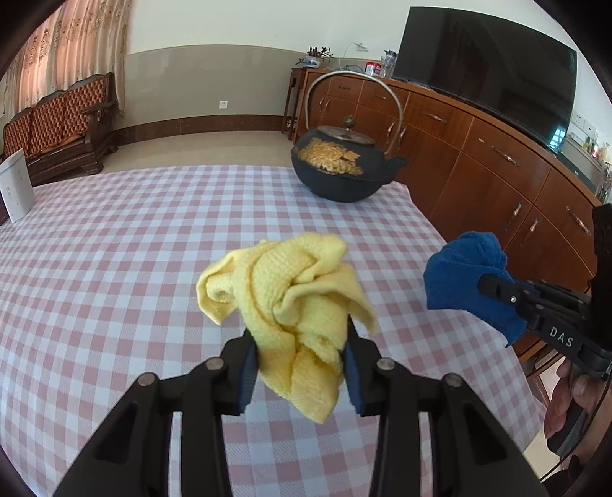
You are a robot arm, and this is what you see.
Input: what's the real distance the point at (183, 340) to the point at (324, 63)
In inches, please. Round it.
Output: 102
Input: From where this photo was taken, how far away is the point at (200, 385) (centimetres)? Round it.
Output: 6
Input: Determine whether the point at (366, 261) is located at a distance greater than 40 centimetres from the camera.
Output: No.
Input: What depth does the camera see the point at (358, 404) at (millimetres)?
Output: 65
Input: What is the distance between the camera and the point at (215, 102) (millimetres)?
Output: 1870
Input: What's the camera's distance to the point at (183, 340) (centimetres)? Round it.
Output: 16
